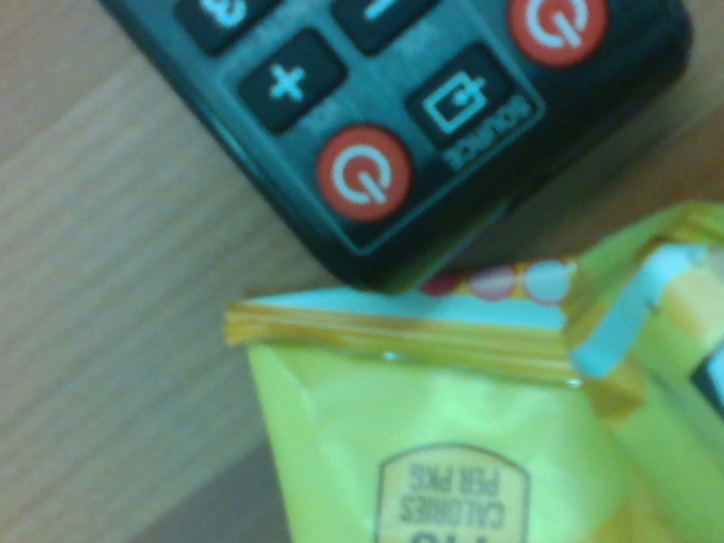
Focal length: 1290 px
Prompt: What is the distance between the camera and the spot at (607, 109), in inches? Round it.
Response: I'd estimate 4 inches.

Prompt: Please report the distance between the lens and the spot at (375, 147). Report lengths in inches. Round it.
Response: Around 4 inches.

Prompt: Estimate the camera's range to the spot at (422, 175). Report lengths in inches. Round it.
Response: The depth is 4 inches.

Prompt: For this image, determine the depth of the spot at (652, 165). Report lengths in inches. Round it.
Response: That's 5 inches.

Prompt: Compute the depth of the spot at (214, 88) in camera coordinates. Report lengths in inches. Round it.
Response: It's 4 inches away.

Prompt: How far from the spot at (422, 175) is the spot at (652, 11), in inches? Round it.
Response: It comes to 1 inch.

